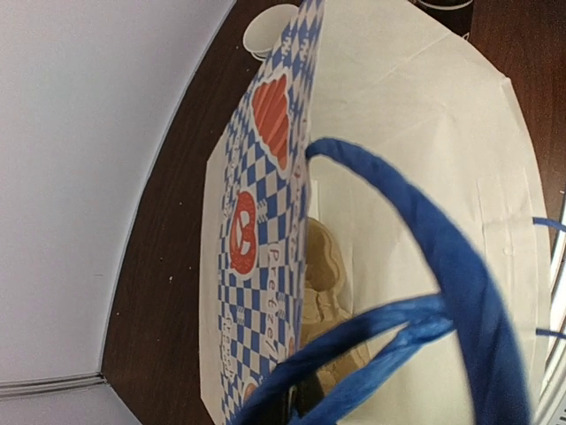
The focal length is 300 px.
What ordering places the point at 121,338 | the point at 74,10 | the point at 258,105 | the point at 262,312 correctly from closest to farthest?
1. the point at 262,312
2. the point at 258,105
3. the point at 74,10
4. the point at 121,338

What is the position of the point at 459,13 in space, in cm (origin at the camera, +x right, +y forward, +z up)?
(20.7, 26.3, 25.5)

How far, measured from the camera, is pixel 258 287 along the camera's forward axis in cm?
14.0

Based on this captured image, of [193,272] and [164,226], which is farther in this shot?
[164,226]

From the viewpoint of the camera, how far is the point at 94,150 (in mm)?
493

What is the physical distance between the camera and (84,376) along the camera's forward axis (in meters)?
0.581

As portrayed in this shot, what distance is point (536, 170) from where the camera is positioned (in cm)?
27.0

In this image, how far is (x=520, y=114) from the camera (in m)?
0.286

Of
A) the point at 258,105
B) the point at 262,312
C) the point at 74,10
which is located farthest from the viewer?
the point at 74,10

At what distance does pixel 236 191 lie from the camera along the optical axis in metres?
0.185

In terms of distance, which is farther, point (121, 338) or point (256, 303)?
point (121, 338)

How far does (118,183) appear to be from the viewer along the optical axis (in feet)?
1.848

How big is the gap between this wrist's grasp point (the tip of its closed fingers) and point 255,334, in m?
0.048

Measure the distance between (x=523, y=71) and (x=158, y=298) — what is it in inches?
27.90

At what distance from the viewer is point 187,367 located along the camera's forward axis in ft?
1.497

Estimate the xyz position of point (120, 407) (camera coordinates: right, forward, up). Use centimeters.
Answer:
(-42.1, 55.4, -46.1)

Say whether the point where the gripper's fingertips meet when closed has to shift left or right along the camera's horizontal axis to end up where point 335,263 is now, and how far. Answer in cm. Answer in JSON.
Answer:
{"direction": "right", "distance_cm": 4.9}

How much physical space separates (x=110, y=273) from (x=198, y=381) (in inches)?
13.66

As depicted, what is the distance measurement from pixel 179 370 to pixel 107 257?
1.027 ft

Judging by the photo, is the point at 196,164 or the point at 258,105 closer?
the point at 258,105

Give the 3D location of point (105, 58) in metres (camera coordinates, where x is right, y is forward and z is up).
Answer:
(-0.358, 0.440, 0.314)

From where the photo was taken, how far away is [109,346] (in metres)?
0.583

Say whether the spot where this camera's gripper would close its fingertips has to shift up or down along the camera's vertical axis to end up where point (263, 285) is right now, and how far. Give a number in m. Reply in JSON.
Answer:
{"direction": "up", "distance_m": 0.023}

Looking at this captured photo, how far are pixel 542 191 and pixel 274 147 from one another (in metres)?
0.329

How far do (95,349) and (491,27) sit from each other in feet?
3.485

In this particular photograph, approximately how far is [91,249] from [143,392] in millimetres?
328

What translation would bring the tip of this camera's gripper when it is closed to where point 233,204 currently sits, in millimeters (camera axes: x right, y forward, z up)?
(-38, 96, 64)
